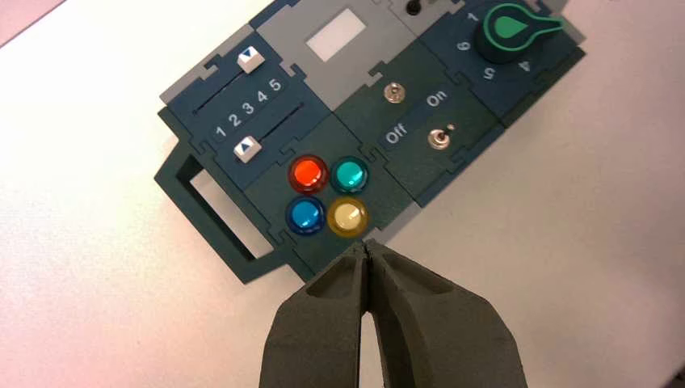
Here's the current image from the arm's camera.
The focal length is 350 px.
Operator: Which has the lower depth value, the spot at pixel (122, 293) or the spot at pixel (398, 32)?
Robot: spot at pixel (398, 32)
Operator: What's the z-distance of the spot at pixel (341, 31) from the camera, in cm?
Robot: 29.9
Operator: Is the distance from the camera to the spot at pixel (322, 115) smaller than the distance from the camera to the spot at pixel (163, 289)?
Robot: Yes
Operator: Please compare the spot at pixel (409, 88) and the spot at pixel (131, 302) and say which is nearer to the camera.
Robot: spot at pixel (409, 88)
